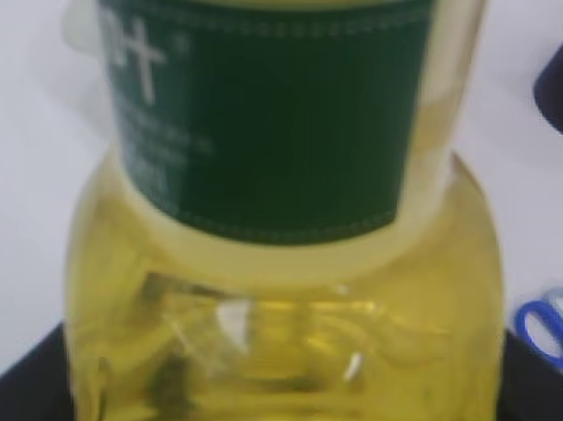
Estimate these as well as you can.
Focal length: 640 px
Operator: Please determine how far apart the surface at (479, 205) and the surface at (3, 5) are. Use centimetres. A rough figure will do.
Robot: 33 centimetres
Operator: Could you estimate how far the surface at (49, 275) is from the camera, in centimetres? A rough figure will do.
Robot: 31 centimetres
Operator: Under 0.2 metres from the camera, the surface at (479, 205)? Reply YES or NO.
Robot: NO
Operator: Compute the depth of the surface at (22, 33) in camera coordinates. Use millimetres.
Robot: 399 millimetres
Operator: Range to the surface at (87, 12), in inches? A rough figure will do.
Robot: 14 inches
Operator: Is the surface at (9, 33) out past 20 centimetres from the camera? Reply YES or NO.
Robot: YES
